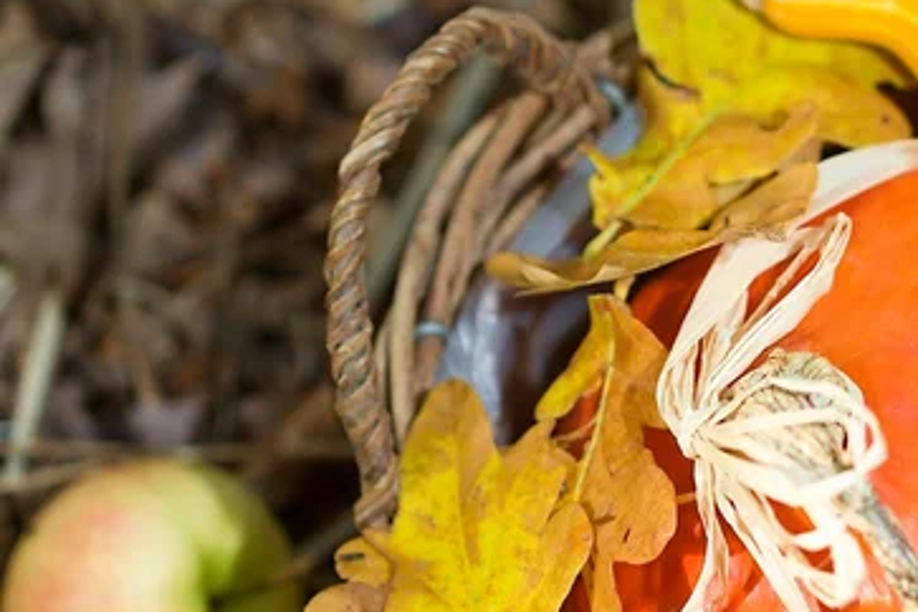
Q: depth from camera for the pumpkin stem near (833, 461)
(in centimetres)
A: 54
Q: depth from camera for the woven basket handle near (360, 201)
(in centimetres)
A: 62
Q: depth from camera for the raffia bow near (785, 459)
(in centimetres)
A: 55
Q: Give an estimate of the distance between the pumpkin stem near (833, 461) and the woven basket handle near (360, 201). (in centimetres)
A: 16
